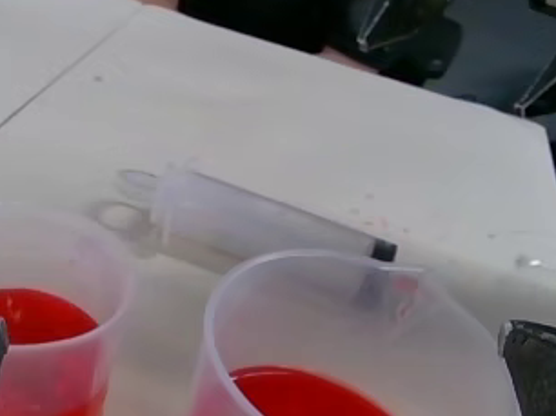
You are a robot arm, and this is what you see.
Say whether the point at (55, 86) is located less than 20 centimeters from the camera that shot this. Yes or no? No.
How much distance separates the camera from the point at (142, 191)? About 42.7 centimeters.
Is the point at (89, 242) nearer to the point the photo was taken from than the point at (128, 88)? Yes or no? Yes.
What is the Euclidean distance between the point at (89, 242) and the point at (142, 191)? About 17.6 centimeters.
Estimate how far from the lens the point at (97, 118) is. About 49.1 centimeters.
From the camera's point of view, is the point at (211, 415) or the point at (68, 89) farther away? The point at (68, 89).
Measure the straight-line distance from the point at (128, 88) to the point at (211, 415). About 40.2 centimeters.
